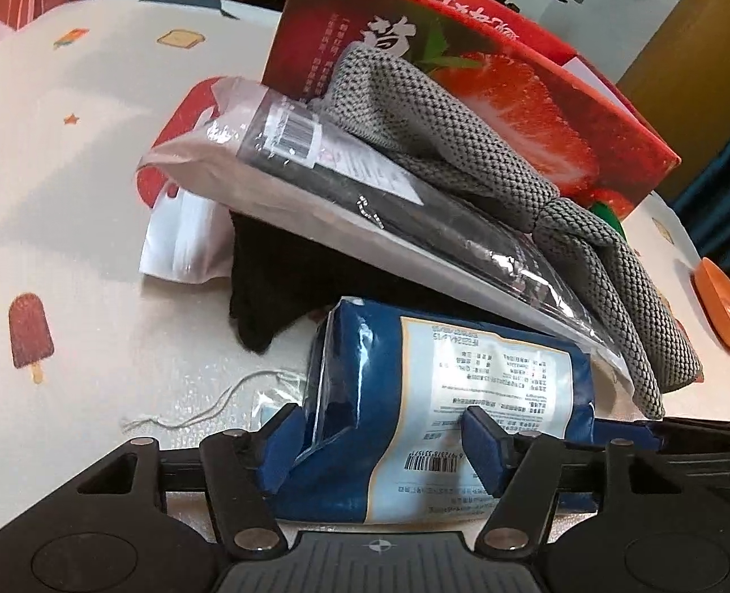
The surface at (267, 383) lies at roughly 17 centimetres from the camera.
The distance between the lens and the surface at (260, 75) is 32 centimetres.
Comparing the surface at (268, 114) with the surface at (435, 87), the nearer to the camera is the surface at (268, 114).
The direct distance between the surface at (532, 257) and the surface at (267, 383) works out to 14 centimetres.
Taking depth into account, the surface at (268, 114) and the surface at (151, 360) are 11 centimetres apart.
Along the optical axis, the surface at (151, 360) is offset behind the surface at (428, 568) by 11 centimetres.
